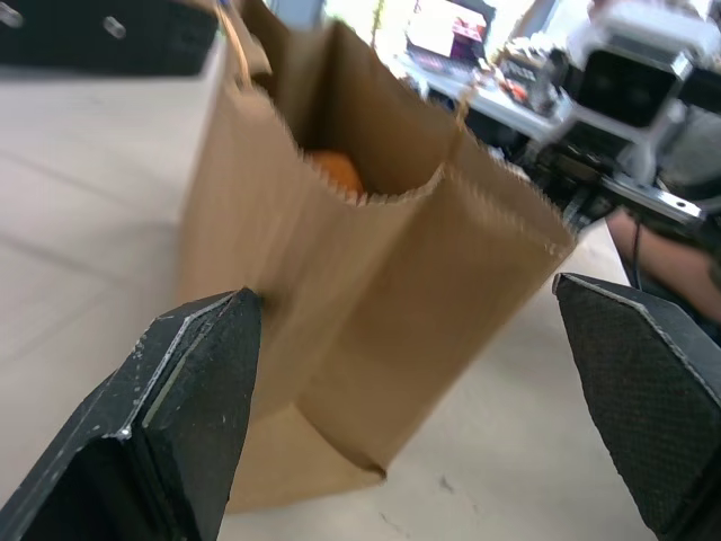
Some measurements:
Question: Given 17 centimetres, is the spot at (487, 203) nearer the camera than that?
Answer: yes

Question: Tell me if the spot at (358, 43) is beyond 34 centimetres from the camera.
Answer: no

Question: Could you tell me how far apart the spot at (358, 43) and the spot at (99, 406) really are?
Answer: The distance is about 17.1 centimetres.

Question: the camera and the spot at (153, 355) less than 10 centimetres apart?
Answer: yes

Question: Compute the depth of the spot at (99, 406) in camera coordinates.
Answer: About 5.8 centimetres.

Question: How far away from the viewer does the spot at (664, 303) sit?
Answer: Close to 7.3 centimetres.

